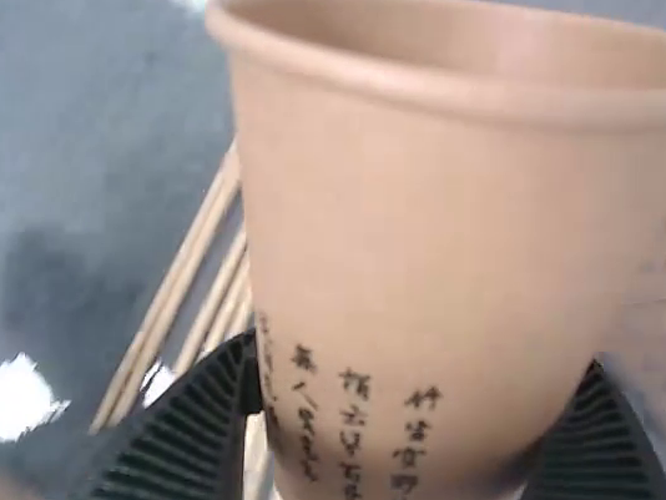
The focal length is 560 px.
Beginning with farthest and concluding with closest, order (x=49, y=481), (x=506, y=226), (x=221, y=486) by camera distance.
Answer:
1. (x=49, y=481)
2. (x=221, y=486)
3. (x=506, y=226)

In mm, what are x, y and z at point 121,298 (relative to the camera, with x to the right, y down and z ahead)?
(-107, 25, 292)

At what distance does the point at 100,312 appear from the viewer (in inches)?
11.47

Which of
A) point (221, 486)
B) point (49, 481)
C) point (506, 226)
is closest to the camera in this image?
point (506, 226)

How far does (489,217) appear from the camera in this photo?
0.196ft

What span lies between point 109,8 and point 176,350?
189 mm

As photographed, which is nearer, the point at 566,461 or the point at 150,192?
the point at 566,461

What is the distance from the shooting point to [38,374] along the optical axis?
0.944ft

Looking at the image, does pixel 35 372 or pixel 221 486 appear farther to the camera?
pixel 35 372

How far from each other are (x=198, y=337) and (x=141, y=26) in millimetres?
171

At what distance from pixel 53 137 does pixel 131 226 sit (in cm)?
6.5

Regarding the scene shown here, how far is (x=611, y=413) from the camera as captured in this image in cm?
9.5

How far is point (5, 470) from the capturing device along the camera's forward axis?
0.281 m

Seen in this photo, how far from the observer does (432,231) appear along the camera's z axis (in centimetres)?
6.2

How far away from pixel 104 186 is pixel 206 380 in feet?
0.732

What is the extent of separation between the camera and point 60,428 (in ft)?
0.929

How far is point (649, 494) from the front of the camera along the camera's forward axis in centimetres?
7.9

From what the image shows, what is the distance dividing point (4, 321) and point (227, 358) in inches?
9.02

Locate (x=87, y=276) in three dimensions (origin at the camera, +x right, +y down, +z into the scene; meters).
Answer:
(-0.125, 0.013, 0.294)

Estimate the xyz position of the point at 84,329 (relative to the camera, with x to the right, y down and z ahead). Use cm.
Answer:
(-12.5, 4.0, 29.0)

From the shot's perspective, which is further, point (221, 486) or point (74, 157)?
point (74, 157)

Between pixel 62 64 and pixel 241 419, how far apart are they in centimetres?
27.7

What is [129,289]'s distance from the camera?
0.958ft
